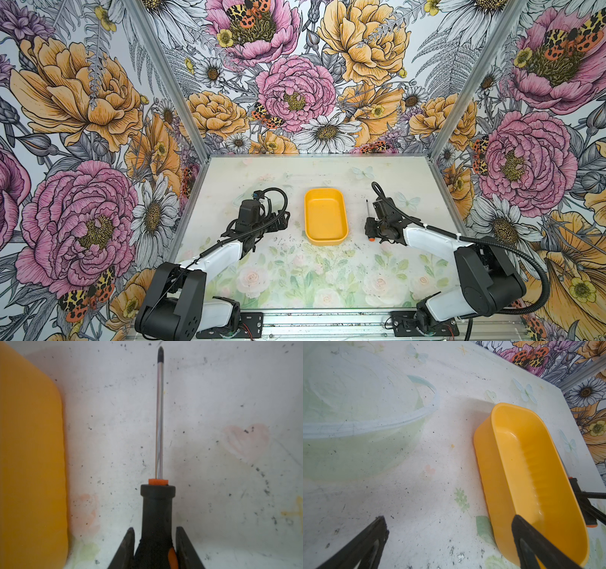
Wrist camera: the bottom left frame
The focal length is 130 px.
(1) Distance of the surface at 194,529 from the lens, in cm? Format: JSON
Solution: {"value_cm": 11.2}
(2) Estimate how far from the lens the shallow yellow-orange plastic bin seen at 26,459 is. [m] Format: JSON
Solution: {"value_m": 0.102}
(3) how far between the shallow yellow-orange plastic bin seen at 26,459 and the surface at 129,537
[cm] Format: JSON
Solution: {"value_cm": 9.7}
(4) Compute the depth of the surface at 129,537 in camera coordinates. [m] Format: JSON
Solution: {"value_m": 0.073}
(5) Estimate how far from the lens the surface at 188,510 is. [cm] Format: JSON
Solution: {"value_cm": 11.4}
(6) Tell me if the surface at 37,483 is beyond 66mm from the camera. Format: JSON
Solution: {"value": true}
